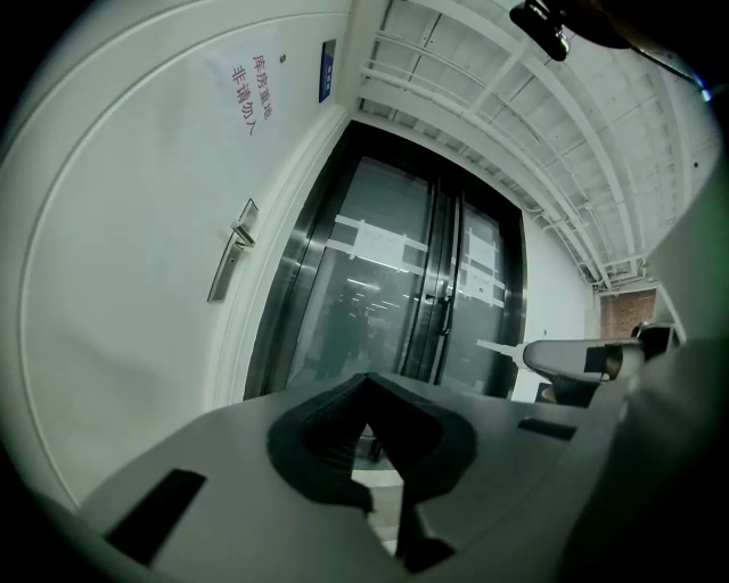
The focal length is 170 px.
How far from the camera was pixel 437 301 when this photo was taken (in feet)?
3.540

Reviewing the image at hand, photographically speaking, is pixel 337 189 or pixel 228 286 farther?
pixel 337 189

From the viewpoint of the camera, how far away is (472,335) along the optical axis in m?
1.118

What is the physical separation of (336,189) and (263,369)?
1161mm

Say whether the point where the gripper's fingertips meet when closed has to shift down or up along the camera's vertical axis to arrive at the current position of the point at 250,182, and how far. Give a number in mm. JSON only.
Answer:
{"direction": "up", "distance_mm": 372}

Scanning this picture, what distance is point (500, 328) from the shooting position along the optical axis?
47.21 inches

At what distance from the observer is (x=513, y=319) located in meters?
1.199

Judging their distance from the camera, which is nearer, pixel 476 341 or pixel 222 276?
pixel 222 276

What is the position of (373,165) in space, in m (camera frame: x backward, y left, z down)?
(-1.153, -0.063, -0.964)

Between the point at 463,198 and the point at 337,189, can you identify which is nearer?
the point at 337,189

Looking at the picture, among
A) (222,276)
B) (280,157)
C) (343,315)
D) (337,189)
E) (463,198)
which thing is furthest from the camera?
(463,198)

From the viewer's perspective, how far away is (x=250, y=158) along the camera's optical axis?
35.3cm

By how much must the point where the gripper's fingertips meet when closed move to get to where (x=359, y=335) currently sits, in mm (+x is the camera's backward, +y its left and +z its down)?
(-849, 40, 204)

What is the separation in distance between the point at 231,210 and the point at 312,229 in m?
0.584

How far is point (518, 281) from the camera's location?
1.228 metres

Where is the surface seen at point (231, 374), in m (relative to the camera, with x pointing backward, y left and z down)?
(-0.510, 0.497, 0.314)

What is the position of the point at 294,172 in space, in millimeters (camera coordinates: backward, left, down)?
(-589, 286, -481)

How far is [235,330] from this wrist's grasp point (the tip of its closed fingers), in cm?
61.2

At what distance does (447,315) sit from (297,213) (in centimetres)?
108.7

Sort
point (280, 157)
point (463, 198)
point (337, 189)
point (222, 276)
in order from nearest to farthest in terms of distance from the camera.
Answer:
point (222, 276) < point (280, 157) < point (337, 189) < point (463, 198)

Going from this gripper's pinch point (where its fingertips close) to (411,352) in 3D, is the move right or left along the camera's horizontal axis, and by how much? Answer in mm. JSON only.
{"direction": "right", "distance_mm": 274}

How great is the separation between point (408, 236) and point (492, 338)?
1.053 metres

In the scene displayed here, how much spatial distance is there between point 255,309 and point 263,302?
0.254 ft

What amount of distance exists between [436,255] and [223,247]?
1.165 m

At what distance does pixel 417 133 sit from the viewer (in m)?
1.177

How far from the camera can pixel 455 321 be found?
1.096 meters

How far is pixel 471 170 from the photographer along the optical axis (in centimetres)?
125.0
